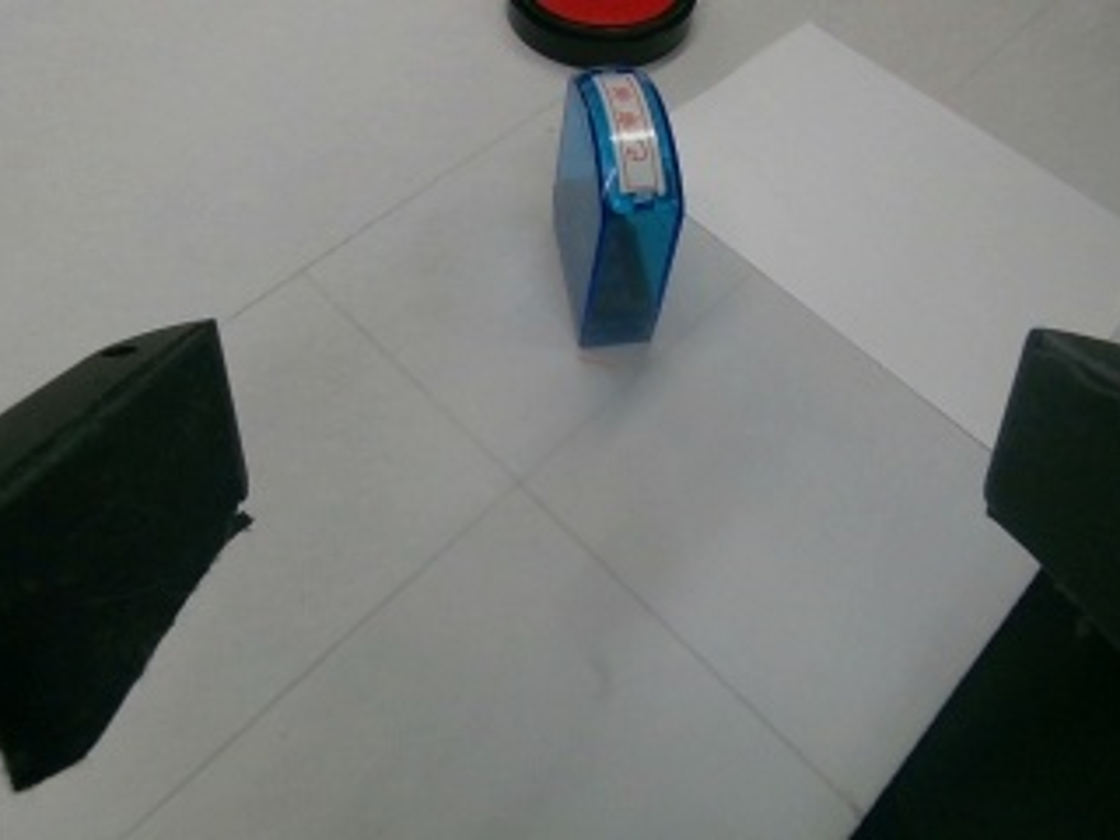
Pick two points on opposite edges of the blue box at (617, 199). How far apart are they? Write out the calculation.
True span ≈ 6.8 cm
Edges: (617, 68), (617, 341)
Apparent span = 341 - 68 = 273 px
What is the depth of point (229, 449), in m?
0.086
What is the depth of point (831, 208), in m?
0.241
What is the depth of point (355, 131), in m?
0.246
